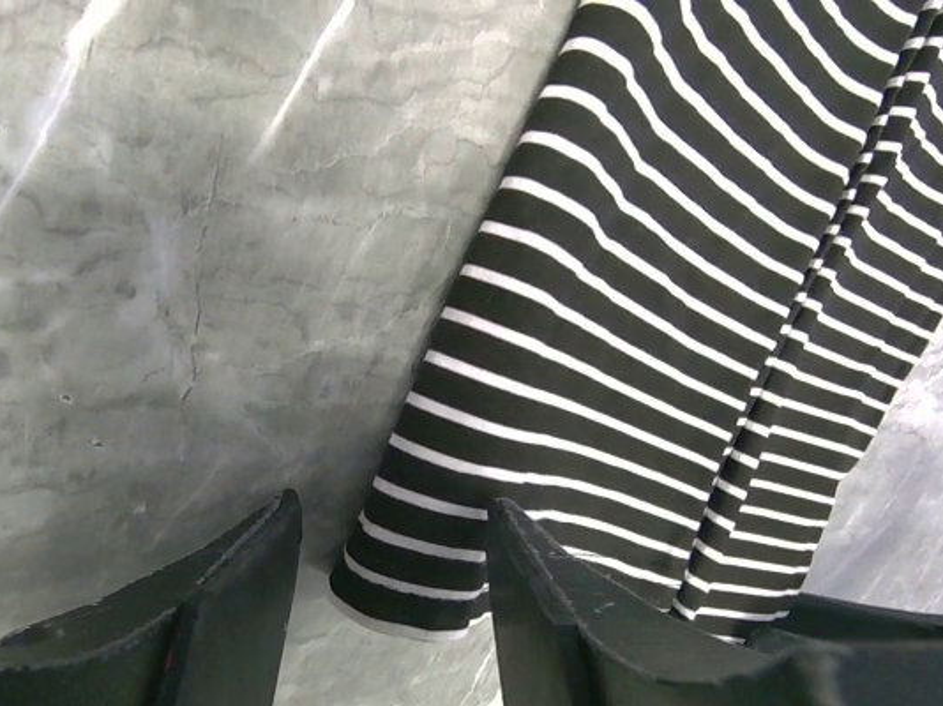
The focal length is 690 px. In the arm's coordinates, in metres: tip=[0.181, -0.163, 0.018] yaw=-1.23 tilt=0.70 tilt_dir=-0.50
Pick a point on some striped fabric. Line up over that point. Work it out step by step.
Striped fabric: pixel (726, 246)
Spot straight below the gripper: (387, 509)
Error right in the picture ≈ 0.101 m
Error up in the picture ≈ 0.047 m
Picture right, in the arm's axes = (cos(yaw), sin(yaw)) = (cos(-1.23), sin(-1.23)) = (0.334, -0.942)
Picture up, in the arm's axes = (-sin(yaw), cos(yaw)) = (0.942, 0.334)
Move = error right × picture right + error up × picture up = 0.101 × (0.334, -0.942) + 0.047 × (0.942, 0.334) = (0.078, -0.079) m
New position = tip + move = (0.181, -0.163) + (0.078, -0.079) = (0.259, -0.242) m
Length of the move = √(0.078² + (-0.079)²) = 0.111 m
Lined up before moving (within 0.02 m)? 0.111 ≥ 0.02, so no
